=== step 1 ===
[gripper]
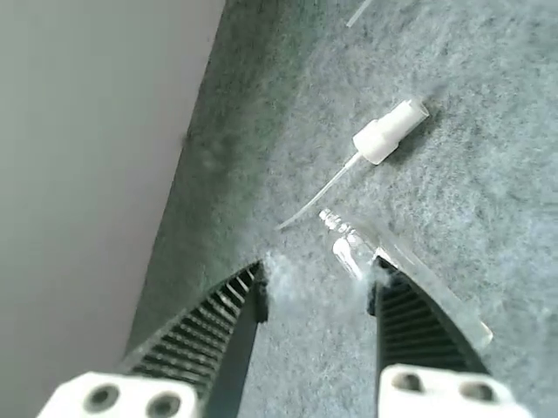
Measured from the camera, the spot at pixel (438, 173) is 8.6 inches away.
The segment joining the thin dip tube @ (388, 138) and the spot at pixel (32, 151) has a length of 13.7 inches.
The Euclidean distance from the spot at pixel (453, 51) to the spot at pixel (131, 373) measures 8.8 inches.
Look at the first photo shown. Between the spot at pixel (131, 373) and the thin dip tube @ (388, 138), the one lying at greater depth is the thin dip tube @ (388, 138).
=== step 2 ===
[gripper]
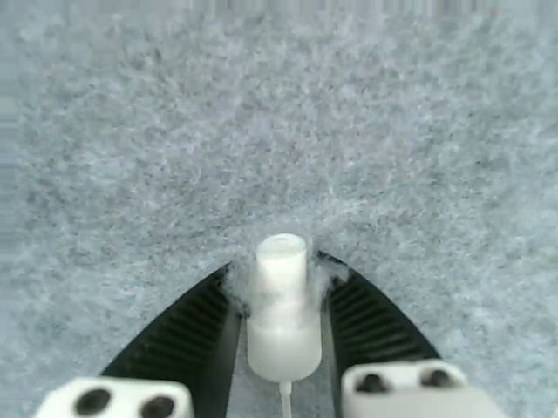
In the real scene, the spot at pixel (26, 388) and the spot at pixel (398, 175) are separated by 6.2 inches, point to point.
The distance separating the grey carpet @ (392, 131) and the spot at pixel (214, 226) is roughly 2.3 inches.
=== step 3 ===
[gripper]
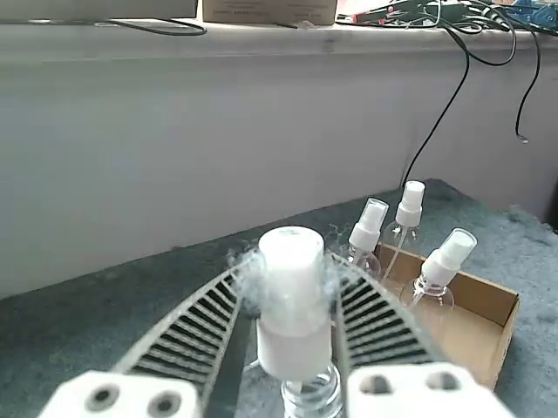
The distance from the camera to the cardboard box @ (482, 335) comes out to 15.4 inches.
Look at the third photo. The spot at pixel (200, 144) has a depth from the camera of 18.5 inches.
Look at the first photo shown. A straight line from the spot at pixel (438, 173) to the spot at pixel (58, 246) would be 16.6 inches long.
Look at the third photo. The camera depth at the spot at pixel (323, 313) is 4.6 inches.
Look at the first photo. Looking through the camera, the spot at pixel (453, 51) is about 8.6 inches away.
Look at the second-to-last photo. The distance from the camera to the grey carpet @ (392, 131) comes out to 4.2 inches.
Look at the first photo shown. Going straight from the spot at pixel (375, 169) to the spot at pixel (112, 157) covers 12.3 inches.
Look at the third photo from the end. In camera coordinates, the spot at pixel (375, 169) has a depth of 9.9 inches.
